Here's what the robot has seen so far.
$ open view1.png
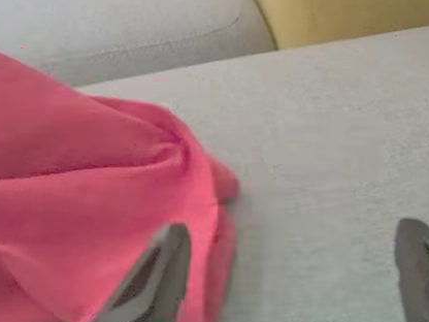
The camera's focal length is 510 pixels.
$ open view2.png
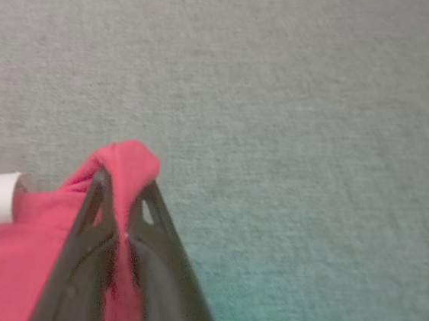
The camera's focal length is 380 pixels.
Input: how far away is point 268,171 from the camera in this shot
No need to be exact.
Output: 16 centimetres
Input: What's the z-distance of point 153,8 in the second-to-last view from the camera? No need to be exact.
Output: 62 centimetres
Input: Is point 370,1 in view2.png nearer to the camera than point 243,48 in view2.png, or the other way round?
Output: Point 243,48 in view2.png
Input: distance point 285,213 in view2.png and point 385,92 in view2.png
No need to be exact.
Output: 8 centimetres
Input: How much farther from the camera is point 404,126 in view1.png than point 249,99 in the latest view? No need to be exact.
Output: 10 centimetres
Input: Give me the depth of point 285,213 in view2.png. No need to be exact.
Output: 15 centimetres
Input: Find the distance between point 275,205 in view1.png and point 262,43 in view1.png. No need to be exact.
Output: 42 centimetres
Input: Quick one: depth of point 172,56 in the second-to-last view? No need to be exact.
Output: 58 centimetres
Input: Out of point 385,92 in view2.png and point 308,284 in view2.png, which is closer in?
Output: Point 308,284 in view2.png
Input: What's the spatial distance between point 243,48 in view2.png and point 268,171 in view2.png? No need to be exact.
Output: 7 centimetres
